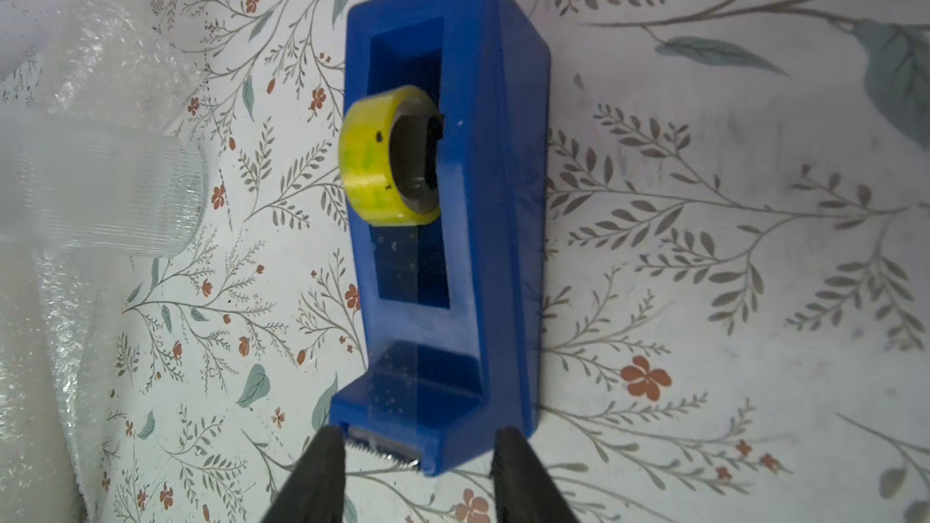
> Where is the blue tape dispenser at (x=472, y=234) relative to my fingertips, in my own frame, in cm? Digits only. Count right and up and forward as positive.
[1.5, 2.6, 4.8]
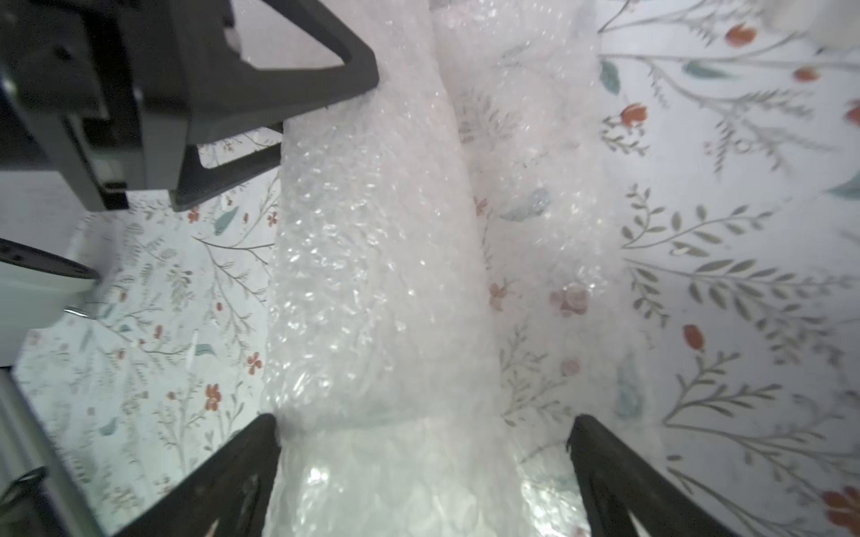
> Where is the bubble-wrap roll at (x=372, y=279) relative to my fingertips, in my own frame, in cm? Digits only. Use signs: + is right and up and forward.
[-1.9, 3.8, 2.6]
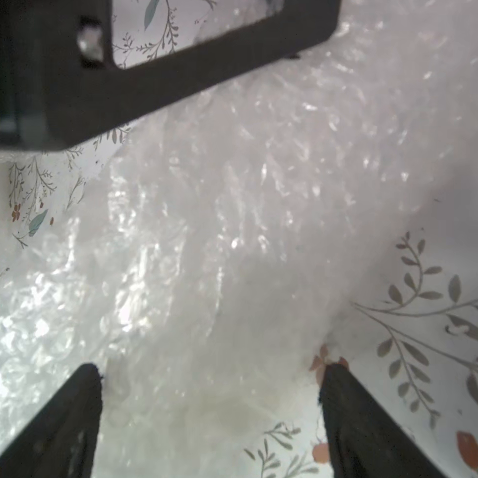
> Where is the wrap at (x=256, y=212) relative to my fingertips, in my own frame, in cm? Digits only. Positive means right and up and forward.
[1.1, 4.4, 1.6]
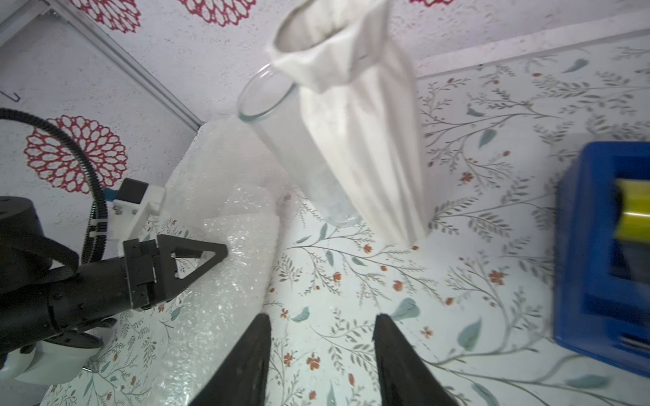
> Where is the white ribbed vase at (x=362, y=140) relative to my fingertips, in my own frame, in cm? Digits only. Positive means right and up and forward.
[2.3, 5.6, 7.7]
